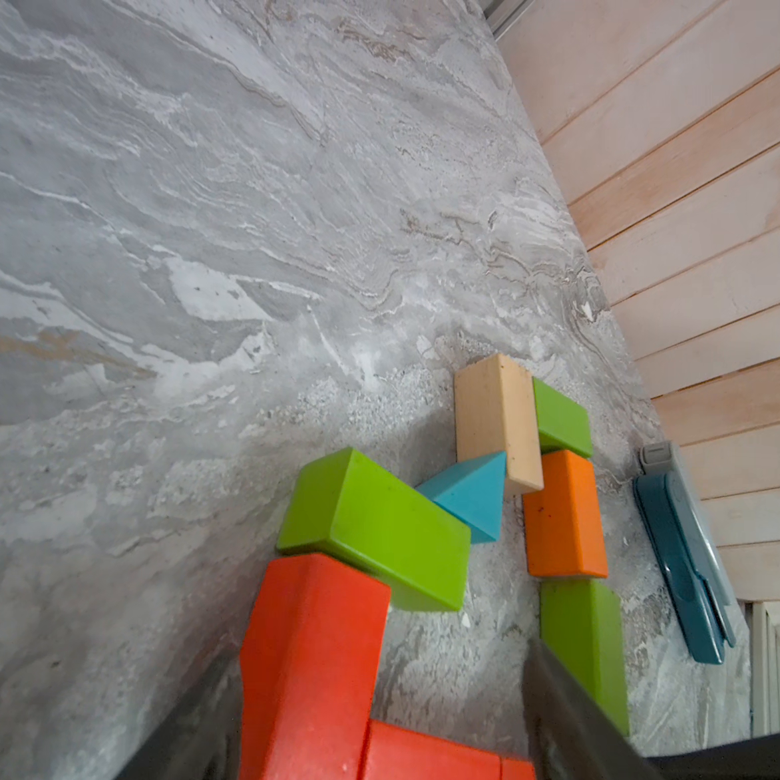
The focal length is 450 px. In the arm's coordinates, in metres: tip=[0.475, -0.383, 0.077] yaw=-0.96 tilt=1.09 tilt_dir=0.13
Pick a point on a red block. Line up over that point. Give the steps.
Red block: pixel (316, 627)
Where the gripper would land: (314, 657)
Error right in the picture: about 0.000 m
Error up in the picture: about 0.007 m
Picture right, in the arm's axes = (cos(yaw), sin(yaw)) = (cos(-0.96), sin(-0.96)) = (0.574, -0.819)
Picture up, in the arm's axes = (-sin(yaw), cos(yaw)) = (0.819, 0.574)
Move = error right * picture right + error up * picture up = 0.000 * (0.574, -0.819) + 0.007 * (0.819, 0.574) = (0.006, 0.004) m
Target = tip + move = (0.475, -0.383) + (0.006, 0.004) = (0.481, -0.379) m
Distance to move = sqrt(0.006^2 + 0.004^2) = 0.007 m
Lined up before the move (within 0.02 m)? 0.007 < 0.02, so yes
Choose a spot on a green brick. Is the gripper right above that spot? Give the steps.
Green brick: pixel (361, 517)
Where the gripper would land: (314, 657)
Error right in the picture: about 0.013 m
Error up in the picture: about 0.035 m
Picture right, in the arm's axes = (cos(yaw), sin(yaw)) = (cos(-0.96), sin(-0.96)) = (0.574, -0.819)
Picture up, in the arm's axes = (-sin(yaw), cos(yaw)) = (0.819, 0.574)
Move = error right * picture right + error up * picture up = 0.013 * (0.574, -0.819) + 0.035 * (0.819, 0.574) = (0.036, 0.009) m
Target = tip + move = (0.475, -0.383) + (0.036, 0.009) = (0.511, -0.374) m
Distance to move = sqrt(0.036^2 + 0.009^2) = 0.037 m
Lined up (within 0.02 m)? 0.037 >= 0.02, so no
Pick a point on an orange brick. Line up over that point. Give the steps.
Orange brick: pixel (560, 511)
Where the gripper would land: (314, 657)
Error right in the picture: about 0.153 m
Error up in the picture: about 0.059 m
Picture right, in the arm's axes = (cos(yaw), sin(yaw)) = (cos(-0.96), sin(-0.96)) = (0.574, -0.819)
Picture up, in the arm's axes = (-sin(yaw), cos(yaw)) = (0.819, 0.574)
Move = error right * picture right + error up * picture up = 0.153 * (0.574, -0.819) + 0.059 * (0.819, 0.574) = (0.136, -0.091) m
Target = tip + move = (0.475, -0.383) + (0.136, -0.091) = (0.611, -0.474) m
Distance to move = sqrt(0.136^2 + (-0.091)^2) = 0.164 m
Lined up before the move (within 0.02 m)? 0.164 >= 0.02, so no
